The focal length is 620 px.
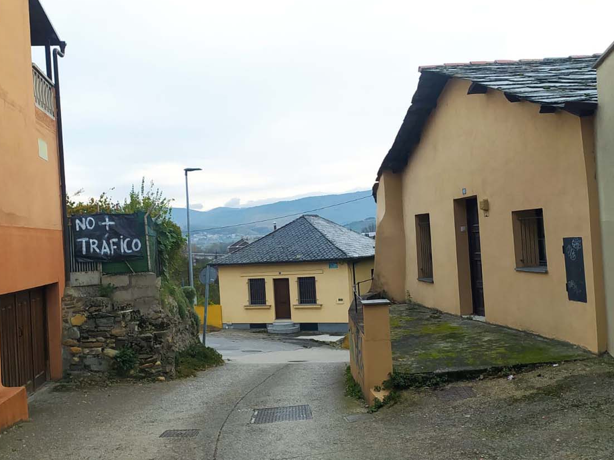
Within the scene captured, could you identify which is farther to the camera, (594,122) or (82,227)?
(82,227)

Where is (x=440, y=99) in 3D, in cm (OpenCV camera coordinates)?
(261, -255, 1213)

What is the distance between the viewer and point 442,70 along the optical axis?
424 inches

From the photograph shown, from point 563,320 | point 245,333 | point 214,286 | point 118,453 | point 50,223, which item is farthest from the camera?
point 214,286

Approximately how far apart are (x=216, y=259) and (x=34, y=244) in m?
22.6

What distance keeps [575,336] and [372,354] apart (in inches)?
99.2

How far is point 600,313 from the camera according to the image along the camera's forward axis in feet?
23.2

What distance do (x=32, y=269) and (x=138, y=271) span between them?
224cm

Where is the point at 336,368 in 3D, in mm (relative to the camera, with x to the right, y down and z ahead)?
(621, 2940, 13056)

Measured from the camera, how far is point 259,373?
509 inches

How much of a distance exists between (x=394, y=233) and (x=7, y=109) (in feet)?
30.8

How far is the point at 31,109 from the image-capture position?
9654 millimetres

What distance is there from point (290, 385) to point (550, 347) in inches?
183

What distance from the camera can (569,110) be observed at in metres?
7.12

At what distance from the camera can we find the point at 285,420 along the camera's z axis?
7581 millimetres

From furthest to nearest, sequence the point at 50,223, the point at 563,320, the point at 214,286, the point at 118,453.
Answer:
the point at 214,286, the point at 50,223, the point at 563,320, the point at 118,453

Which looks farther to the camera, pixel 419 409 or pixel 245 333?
pixel 245 333

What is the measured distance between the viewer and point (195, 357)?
42.4 feet

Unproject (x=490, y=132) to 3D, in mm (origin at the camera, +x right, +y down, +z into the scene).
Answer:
(2924, -1548, 9914)

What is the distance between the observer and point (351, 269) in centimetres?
2959

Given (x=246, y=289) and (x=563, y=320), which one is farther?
(x=246, y=289)

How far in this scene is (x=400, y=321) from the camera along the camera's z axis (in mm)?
11409

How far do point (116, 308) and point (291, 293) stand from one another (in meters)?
19.2
